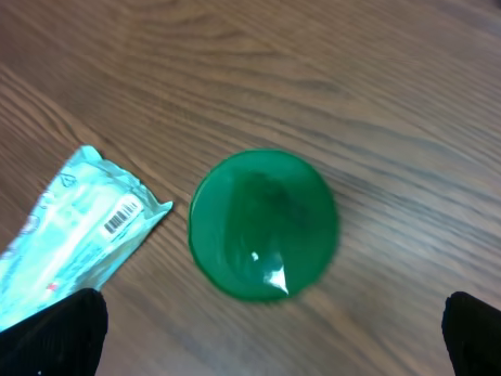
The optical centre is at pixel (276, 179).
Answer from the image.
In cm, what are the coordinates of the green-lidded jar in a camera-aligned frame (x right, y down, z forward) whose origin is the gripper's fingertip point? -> (-0.5, -1.6, 5.1)
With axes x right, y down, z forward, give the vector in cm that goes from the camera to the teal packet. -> (-11.7, 2.3, 22.8)
